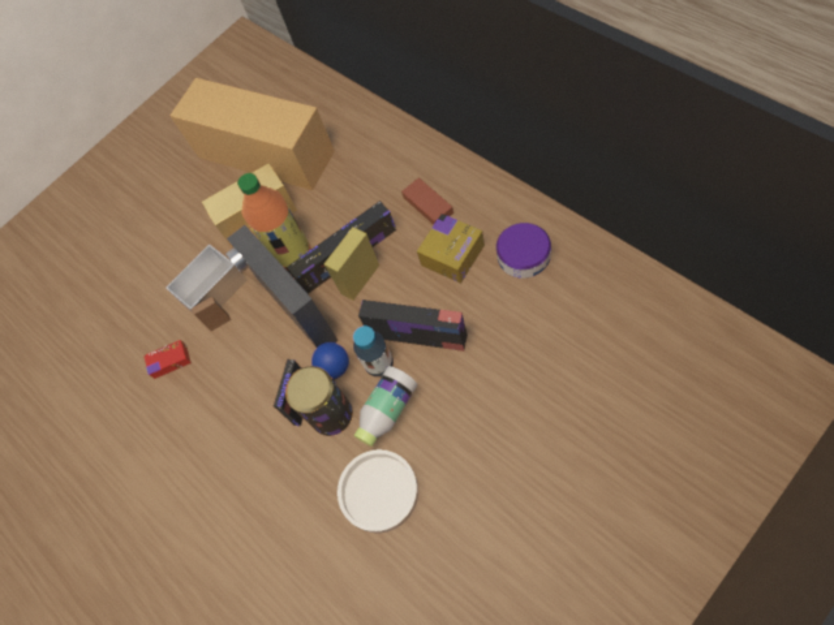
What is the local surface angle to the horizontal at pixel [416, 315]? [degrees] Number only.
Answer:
1
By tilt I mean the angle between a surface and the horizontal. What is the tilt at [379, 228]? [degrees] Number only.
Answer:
89
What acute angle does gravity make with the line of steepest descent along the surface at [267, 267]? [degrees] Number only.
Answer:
90
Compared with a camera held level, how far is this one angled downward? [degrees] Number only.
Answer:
63
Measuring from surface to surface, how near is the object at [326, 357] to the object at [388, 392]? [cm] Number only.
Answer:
5.6
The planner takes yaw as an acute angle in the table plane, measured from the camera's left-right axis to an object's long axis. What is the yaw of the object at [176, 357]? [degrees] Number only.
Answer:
22
